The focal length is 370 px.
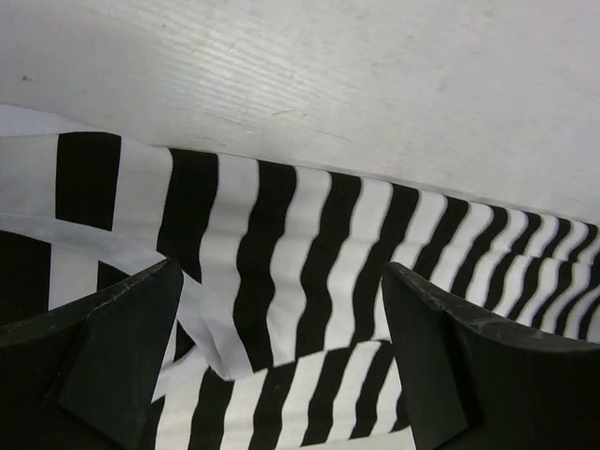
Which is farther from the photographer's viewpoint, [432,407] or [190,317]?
[190,317]

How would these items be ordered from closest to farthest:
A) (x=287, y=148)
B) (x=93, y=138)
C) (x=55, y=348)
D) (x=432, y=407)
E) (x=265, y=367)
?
(x=55, y=348) < (x=432, y=407) < (x=93, y=138) < (x=287, y=148) < (x=265, y=367)

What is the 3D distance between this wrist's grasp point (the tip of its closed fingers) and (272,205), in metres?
0.048

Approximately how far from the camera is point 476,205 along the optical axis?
0.240m

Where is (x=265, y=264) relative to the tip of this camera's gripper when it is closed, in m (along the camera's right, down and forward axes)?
(-0.009, 0.003, 0.049)

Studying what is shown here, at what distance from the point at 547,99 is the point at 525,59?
0.036 m

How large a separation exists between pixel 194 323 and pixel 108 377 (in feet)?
0.335

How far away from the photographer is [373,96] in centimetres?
18.6

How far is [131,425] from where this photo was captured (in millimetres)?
108

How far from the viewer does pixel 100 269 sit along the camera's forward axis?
16.8cm

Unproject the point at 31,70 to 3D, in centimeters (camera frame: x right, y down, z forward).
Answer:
(-9.6, -5.8, 13.3)

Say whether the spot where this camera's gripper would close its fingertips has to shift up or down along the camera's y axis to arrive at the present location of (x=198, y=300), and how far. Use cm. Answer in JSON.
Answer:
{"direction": "down", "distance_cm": 2.1}

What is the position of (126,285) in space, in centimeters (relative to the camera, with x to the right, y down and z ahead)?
(-5.2, 1.8, 11.3)

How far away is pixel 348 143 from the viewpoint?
0.627 feet

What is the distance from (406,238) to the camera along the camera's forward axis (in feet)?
0.750

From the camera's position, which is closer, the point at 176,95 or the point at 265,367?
the point at 176,95

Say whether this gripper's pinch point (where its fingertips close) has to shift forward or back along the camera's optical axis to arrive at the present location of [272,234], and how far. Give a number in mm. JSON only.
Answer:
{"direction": "forward", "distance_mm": 44}

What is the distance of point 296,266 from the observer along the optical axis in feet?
0.678

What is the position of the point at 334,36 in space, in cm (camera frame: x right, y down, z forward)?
(1.9, -8.9, 16.8)

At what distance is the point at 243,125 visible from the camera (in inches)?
6.62

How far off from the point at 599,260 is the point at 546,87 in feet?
0.617

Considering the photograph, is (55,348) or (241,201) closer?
(55,348)

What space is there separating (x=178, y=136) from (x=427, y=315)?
123 mm

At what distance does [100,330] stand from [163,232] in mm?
85

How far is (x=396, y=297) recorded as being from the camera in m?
0.129

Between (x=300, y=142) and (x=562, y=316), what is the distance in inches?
12.37

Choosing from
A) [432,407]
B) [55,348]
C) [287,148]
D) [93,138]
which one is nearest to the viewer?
[55,348]
